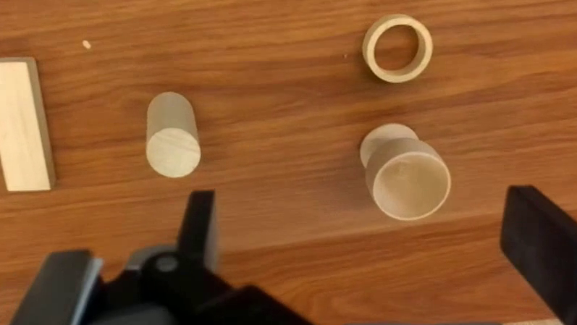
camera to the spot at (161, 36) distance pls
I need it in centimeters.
roughly 34.9 cm
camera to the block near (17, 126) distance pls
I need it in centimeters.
roughly 34.9 cm
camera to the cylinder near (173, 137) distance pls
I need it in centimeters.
roughly 30.7 cm
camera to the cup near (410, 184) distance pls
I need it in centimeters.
roughly 34.3 cm
